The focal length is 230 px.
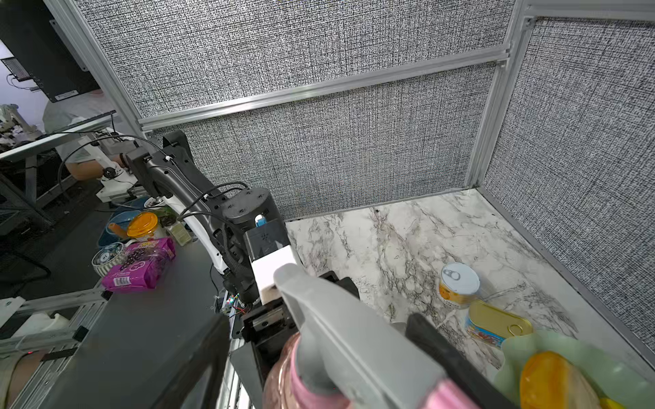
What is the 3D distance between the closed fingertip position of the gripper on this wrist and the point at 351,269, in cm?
56.7

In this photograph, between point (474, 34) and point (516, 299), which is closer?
point (516, 299)

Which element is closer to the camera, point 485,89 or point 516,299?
point 516,299

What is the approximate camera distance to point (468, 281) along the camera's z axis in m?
0.50

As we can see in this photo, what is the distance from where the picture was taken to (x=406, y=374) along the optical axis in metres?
0.06

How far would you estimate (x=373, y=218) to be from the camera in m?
0.77

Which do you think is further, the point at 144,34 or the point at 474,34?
the point at 474,34

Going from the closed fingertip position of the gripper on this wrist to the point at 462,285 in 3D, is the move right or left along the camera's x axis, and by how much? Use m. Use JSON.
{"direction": "right", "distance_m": 0.306}

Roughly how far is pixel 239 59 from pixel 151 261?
593 mm

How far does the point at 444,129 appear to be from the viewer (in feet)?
2.40

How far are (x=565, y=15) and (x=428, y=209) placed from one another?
500mm

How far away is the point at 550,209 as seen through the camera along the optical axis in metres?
0.58

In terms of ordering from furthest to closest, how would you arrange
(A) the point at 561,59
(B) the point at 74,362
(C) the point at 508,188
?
1. (C) the point at 508,188
2. (B) the point at 74,362
3. (A) the point at 561,59

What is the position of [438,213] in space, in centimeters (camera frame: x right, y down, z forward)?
(38.4, 4.5, 73.5)

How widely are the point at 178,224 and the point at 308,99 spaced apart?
1.919 feet

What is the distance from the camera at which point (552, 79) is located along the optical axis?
0.53 meters

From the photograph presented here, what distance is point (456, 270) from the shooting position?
0.52m

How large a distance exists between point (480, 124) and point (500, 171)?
6.05 inches

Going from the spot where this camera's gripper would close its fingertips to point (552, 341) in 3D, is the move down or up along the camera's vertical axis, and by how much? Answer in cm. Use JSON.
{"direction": "down", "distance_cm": 18.0}

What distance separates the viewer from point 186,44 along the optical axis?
563 millimetres

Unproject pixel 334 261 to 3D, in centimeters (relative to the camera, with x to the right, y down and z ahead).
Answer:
(4.3, 17.1, 66.9)

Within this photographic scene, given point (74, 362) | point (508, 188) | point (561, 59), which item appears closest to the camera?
point (561, 59)

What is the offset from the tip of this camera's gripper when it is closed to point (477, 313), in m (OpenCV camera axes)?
(0.317, 0.165, 0.365)

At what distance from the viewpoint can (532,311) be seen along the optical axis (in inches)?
19.17

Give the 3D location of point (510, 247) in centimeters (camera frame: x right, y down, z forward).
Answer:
(50.6, 12.0, 60.6)

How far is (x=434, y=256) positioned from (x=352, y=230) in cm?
24.5
